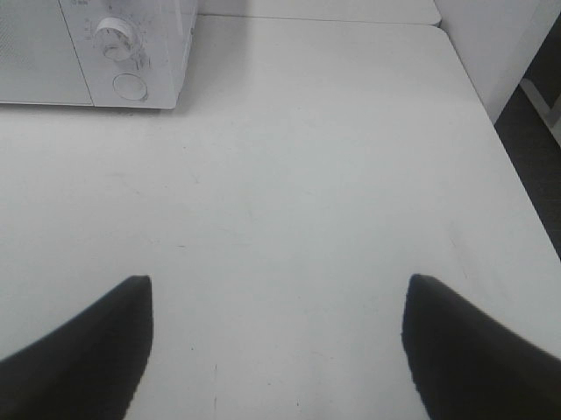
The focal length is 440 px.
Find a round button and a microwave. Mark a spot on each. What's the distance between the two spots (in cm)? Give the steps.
Round button: pixel (129, 85), depth: about 48.1 cm
Microwave: pixel (96, 52), depth: about 44.9 cm
Offset in the image plane: about 3.4 cm
Depth offset = 48.1 - 44.9 = 3.2 cm
Total distance = sqrt(offset in the image plane^2 + depth offset^2) = sqrt(3.4^2 + 3.2^2) = 4.7 cm
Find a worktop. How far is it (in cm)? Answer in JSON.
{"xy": [308, 175], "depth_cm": 47.3}
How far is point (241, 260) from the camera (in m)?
0.400
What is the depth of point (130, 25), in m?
0.427
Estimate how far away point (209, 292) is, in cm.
37.8
